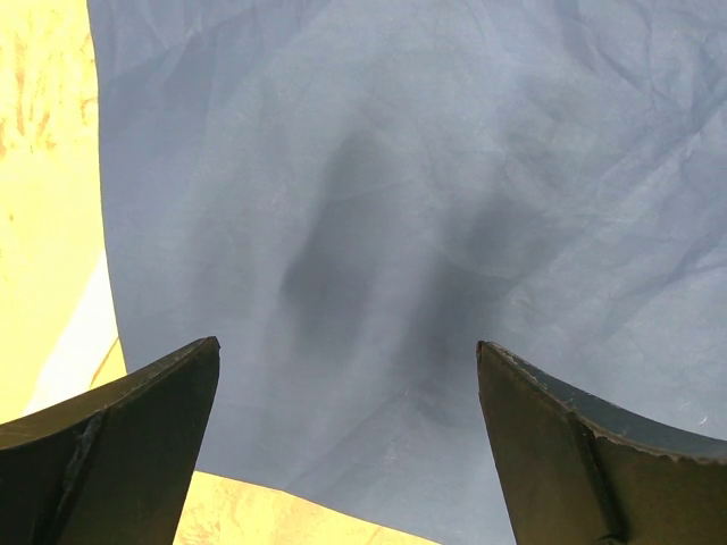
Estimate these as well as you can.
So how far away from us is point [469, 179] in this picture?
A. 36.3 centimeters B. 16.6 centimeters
B. 16.6 centimeters
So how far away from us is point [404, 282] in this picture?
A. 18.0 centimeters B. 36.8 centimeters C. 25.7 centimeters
A. 18.0 centimeters
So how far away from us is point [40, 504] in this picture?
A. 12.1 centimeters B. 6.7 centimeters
B. 6.7 centimeters
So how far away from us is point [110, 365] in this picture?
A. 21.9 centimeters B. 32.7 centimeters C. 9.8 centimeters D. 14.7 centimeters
A. 21.9 centimeters
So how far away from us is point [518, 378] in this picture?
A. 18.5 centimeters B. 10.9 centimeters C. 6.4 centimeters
B. 10.9 centimeters
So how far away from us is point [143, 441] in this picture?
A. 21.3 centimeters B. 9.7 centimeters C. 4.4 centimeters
B. 9.7 centimeters
